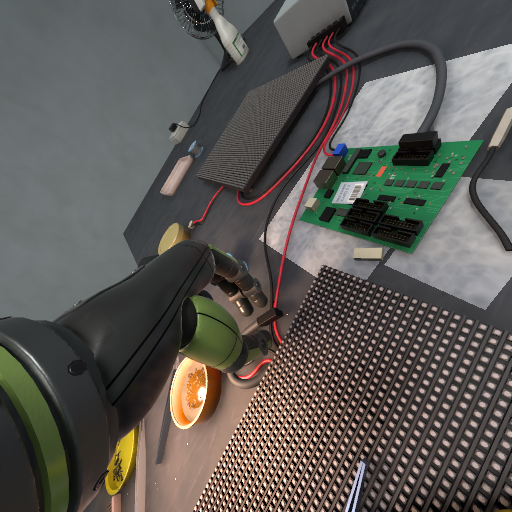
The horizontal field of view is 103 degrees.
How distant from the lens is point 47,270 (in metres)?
2.192

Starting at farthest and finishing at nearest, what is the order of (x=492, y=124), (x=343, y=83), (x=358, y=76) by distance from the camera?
1. (x=343, y=83)
2. (x=358, y=76)
3. (x=492, y=124)

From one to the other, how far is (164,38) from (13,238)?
8.616 feet

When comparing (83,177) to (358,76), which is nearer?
(358,76)

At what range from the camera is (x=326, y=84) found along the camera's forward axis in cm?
32.9

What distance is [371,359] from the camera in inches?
4.98

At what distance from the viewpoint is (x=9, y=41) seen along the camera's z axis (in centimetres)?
167.1

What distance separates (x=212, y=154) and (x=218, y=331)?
0.501m

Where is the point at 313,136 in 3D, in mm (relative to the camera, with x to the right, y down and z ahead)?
(82, -171, 290)

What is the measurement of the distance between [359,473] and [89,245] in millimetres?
3002

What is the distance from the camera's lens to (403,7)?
27.8 cm

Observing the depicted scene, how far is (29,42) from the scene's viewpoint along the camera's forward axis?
1.729 meters

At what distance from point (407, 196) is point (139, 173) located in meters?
2.894

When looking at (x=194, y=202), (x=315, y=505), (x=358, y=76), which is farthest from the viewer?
(x=194, y=202)

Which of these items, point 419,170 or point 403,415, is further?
point 419,170

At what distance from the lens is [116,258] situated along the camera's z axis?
253.9 centimetres

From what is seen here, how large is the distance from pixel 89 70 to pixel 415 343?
3139 mm

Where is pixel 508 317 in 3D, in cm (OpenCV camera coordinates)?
(14.0, 3.4, 11.2)

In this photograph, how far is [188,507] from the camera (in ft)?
0.632

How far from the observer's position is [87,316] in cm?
6.6

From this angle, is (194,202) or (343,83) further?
(194,202)

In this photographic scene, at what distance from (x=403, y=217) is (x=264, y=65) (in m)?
0.677

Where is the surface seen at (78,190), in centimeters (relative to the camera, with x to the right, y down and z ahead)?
(-189.6, -70.0, 216.3)
